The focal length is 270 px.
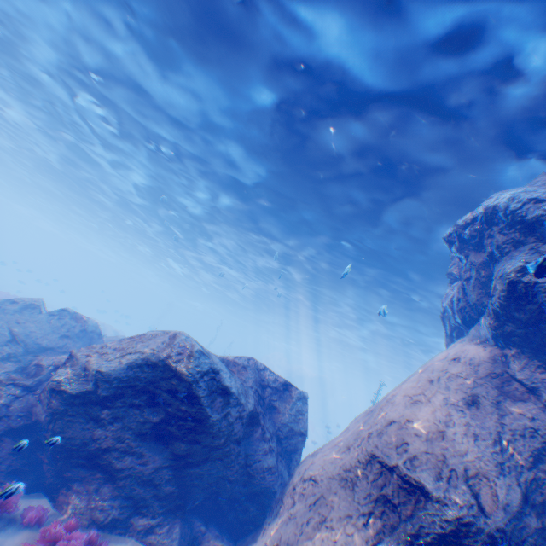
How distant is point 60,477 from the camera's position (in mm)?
6012

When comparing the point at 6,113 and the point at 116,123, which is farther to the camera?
the point at 6,113

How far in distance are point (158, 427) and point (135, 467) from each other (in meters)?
0.90

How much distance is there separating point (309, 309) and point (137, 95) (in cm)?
2154

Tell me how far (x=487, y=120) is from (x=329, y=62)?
13.4ft

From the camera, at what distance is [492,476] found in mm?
4281

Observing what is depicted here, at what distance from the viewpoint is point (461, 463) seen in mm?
4453

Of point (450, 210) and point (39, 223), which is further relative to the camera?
point (39, 223)

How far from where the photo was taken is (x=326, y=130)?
341 inches

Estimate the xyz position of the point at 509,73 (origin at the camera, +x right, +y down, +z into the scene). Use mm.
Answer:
(4868, -4096, 5613)

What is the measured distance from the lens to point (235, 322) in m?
63.5

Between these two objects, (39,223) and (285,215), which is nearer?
(285,215)

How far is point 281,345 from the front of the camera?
64.0 metres

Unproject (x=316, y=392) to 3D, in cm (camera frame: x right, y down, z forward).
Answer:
(766, 2132, 4856)

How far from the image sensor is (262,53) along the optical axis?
7441 millimetres

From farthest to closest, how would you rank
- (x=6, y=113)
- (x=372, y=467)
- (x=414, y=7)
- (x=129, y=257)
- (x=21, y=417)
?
(x=129, y=257), (x=6, y=113), (x=21, y=417), (x=414, y=7), (x=372, y=467)

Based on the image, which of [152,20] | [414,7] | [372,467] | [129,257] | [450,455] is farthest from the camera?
[129,257]

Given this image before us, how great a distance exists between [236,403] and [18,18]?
1582 cm

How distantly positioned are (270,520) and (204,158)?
13.1 meters

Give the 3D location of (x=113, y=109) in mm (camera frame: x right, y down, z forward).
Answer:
(-7407, -7565, 12641)

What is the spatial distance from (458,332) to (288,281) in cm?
1494

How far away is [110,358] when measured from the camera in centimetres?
602

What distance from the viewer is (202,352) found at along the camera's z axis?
242 inches
